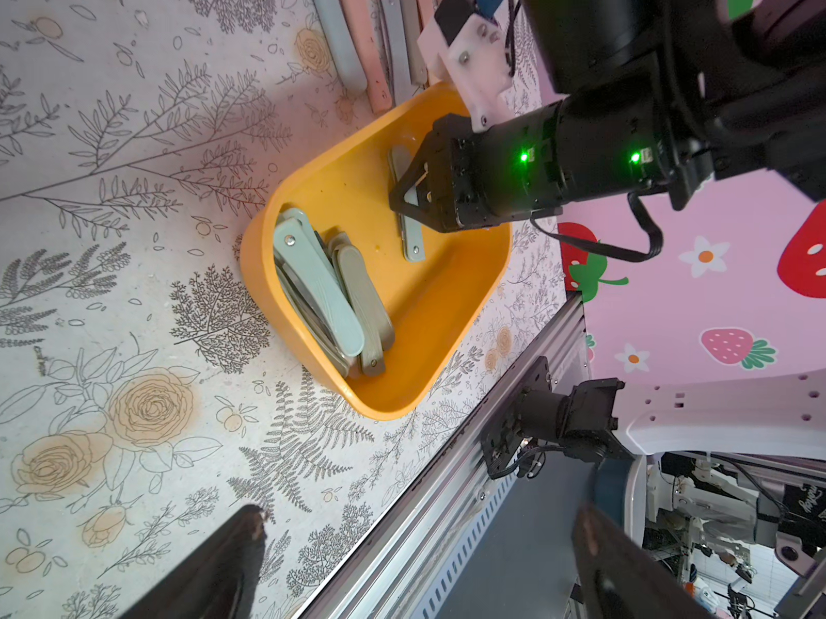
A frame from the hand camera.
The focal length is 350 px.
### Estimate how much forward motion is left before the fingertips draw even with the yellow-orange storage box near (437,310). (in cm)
22.9 centimeters

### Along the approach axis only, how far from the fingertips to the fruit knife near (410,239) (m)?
0.261 meters

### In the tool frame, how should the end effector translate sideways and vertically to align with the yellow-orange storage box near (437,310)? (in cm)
0.9 centimeters to the right / 4.9 centimeters down

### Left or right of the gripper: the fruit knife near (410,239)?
Left

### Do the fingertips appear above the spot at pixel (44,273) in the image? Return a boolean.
False

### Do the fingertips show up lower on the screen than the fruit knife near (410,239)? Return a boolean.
True

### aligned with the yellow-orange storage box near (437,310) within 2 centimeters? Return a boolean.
False

